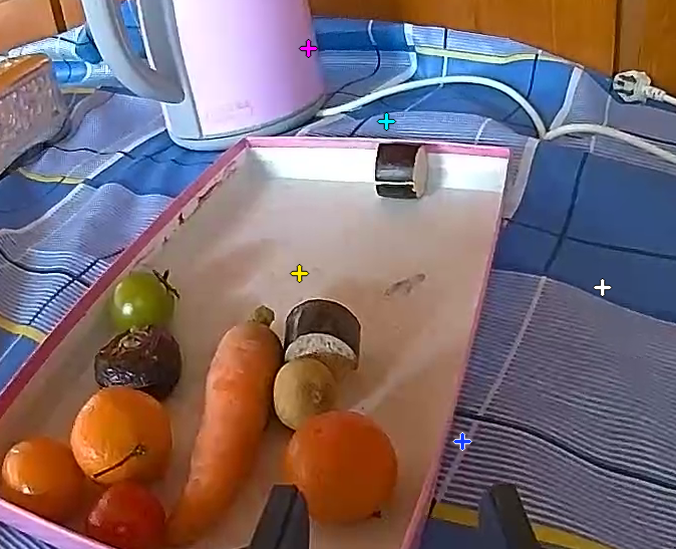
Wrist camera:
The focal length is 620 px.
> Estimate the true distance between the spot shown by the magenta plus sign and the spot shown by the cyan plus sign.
9.6cm
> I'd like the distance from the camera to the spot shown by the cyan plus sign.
46.4cm
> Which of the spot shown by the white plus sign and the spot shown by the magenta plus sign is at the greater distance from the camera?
The spot shown by the magenta plus sign
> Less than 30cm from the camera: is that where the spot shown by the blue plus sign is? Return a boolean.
True
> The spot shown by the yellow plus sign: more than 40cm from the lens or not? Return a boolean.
False
